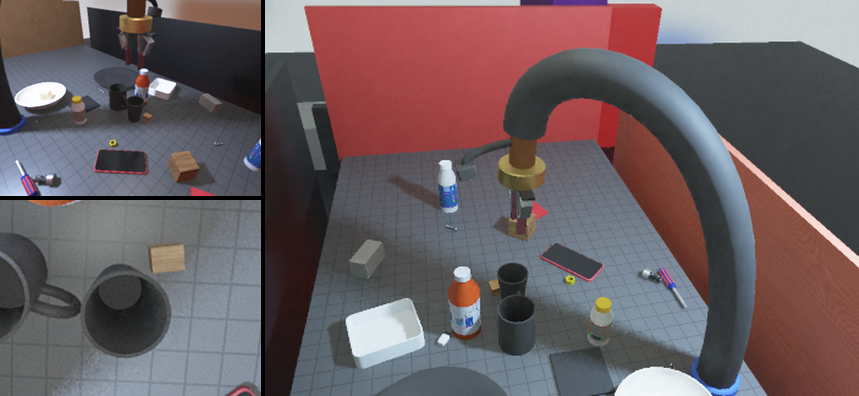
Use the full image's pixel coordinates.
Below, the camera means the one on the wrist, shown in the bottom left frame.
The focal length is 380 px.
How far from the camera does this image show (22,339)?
1.180 feet

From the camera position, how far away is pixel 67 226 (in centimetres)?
33.6

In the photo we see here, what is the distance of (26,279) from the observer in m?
0.26

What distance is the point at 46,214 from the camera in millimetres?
331
